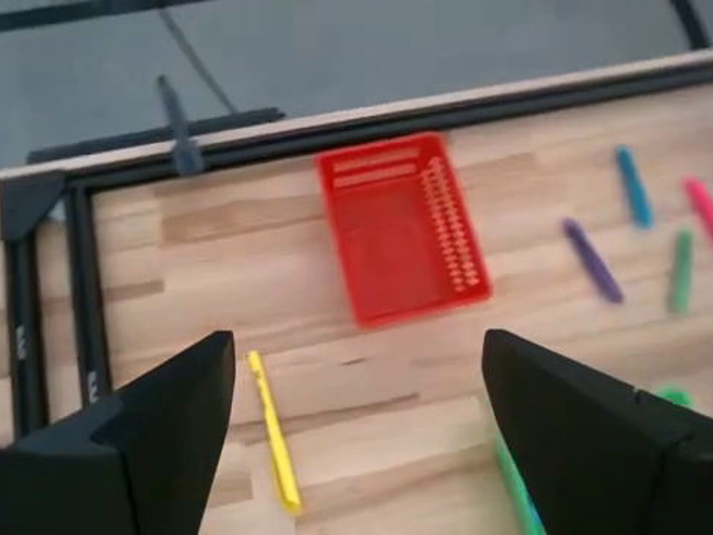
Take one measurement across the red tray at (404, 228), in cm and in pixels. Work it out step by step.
Physical span ≈ 11.9 cm
Edges: (336, 244), (465, 210)
Span in pixels = √((465 − 336)² + (244 − 210)²) = 133 px
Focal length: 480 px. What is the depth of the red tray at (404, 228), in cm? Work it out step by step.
Distance from the camera = focal length × physical span ÷ span in pixels = 480 × 11.9 ÷ 133 = 42.9 cm
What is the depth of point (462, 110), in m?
0.490
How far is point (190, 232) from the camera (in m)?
0.449
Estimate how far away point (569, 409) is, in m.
0.076
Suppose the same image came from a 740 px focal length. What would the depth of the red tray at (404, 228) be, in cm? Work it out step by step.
Distance from the camera = focal length × physical span ÷ span in pixels = 740 × 11.9 ÷ 133 = 66.2 cm
